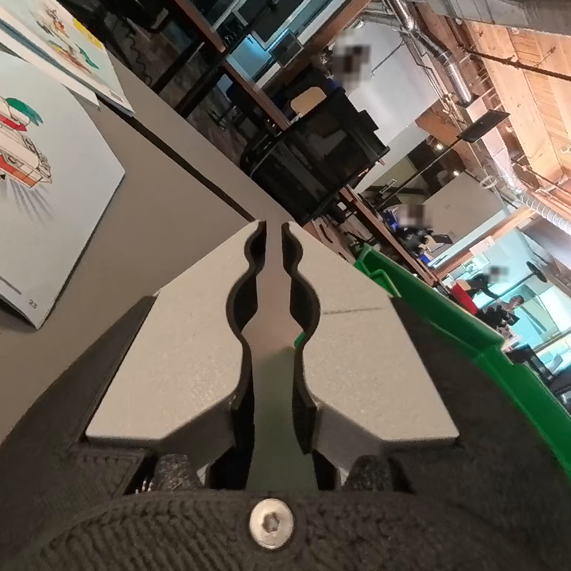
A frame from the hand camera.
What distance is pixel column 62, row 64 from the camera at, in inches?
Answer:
The depth is 11.9 inches.
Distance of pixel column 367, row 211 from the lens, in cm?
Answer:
Somewhere near 273.8 centimeters.
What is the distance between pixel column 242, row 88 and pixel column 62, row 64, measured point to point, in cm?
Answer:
Estimated: 202.1 centimeters.
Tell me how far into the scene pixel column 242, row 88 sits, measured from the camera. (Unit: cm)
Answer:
Maybe 208.8 centimeters.
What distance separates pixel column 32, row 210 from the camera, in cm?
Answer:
It's 16.7 centimeters away.
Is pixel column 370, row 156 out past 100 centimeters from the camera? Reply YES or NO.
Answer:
YES
